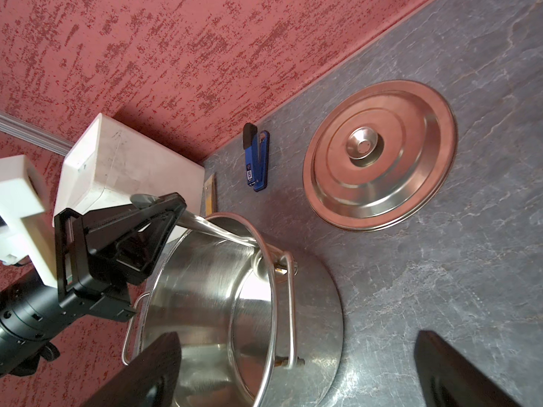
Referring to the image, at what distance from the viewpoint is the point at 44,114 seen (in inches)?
27.97

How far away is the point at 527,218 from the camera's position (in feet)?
0.844

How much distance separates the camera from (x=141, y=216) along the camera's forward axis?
23.6 centimetres

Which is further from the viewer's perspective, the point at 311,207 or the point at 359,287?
the point at 311,207

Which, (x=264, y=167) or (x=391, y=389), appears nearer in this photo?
(x=391, y=389)

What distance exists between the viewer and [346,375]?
33.6 cm

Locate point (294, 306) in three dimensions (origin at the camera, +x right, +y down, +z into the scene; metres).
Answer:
(0.024, 0.097, 0.253)

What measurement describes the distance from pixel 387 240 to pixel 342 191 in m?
0.107

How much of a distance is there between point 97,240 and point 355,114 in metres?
0.419

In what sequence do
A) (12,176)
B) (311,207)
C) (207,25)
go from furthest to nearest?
(207,25)
(311,207)
(12,176)

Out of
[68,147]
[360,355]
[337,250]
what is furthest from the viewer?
[68,147]

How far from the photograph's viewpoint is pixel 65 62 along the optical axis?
58.8 cm

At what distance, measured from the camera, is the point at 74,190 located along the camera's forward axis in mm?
699

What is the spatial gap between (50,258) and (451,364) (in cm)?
26.6

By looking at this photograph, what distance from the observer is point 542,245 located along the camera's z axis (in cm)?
24.3

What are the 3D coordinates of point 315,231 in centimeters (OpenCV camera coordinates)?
(8.1, 4.7, 44.7)

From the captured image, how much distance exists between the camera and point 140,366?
79 mm

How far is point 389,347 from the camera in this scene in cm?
31.2

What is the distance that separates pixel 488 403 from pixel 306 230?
1.331ft

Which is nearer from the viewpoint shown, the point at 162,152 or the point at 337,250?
the point at 337,250

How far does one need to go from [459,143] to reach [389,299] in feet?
0.737

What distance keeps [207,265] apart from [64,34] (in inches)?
20.28

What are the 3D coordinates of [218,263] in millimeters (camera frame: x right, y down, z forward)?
(-94, 102, 467)
